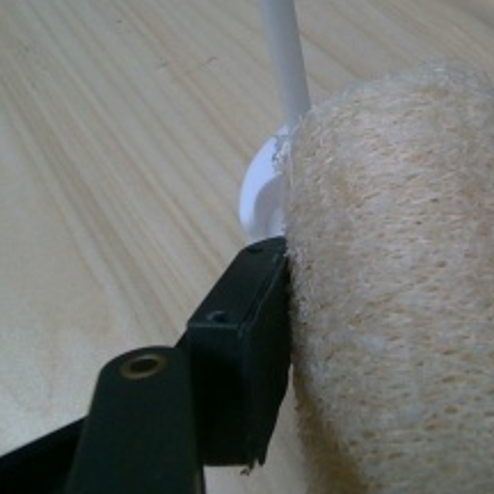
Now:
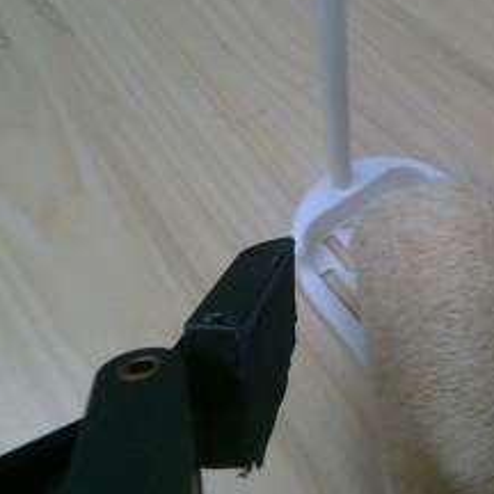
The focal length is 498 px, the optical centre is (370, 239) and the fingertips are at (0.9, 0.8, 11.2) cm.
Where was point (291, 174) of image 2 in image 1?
[247, 131]
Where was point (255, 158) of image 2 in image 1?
[202, 113]
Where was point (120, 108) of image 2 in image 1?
[41, 59]
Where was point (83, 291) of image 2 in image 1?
out of view
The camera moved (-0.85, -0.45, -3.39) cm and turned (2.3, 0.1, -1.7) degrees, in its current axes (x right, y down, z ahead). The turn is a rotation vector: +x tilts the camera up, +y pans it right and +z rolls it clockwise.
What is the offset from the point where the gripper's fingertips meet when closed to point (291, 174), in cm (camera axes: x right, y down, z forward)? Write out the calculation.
Match in image 1: (247, 131)
Lens distortion: small
Without the rotation = (247, 131) rotated by (-2.3, -0.1, 1.7) degrees = (250, 148)
Shift in x = 250 - 291 = -41 px
Pixels from centre = 250 - 370 = -120 px
Depth = (focal length * move right - pixels from centre * move ahead) / shift = (498 * (-0.85) - (-120) * (-3.39)) / (-41) = (-423.3 - 406.8) / (-41) = -830.1 / (-41) = 20.2 cm
Right of the camera = (x - centre x) * depth / focal length = (291 - 370) * 20.2 / 498 = -3.2 cm
Down from the camera = (y - centre y) * depth / focal length = (174 - 239) * 20.2 / 498 = -2.6 cm
From the fingertips = (right, down, depth) - fingertips = (-3.2, -2.6, 20.2) - (0.9, 0.8, 11.2) = (-4.1, -3.4, 9.0) cm
Is that point where the fingertips would close? no
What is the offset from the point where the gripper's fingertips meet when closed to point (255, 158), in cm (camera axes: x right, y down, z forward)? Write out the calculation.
Match in image 1: (202, 113)
Lens distortion: small
Without the rotation = (202, 113) rotated by (-2.3, -0.1, 1.7) degrees = (206, 129)
Shift in x = 206 - 255 = -49 px
Pixels from centre = 206 - 370 = -164 px
Depth = (focal length * move right - pixels from centre * move ahead) / shift = (498 * (-0.85) - (-164) * (-3.39)) / (-49) = (-423.3 - 555.96) / (-49) = -979.26 / (-49) = 20.0 cm
Right of the camera = (x - centre x) * depth / focal length = (255 - 370) * 20.0 / 498 = -4.6 cm
Down from the camera = (y - centre y) * depth / focal length = (158 - 239) * 20.0 / 498 = -3.3 cm
From the fingertips = (right, down, depth) - fingertips = (-4.6, -3.3, 20.0) - (0.9, 0.8, 11.2) = (-5.5, -4.1, 8.8) cm
Is that point where the fingertips would close? no
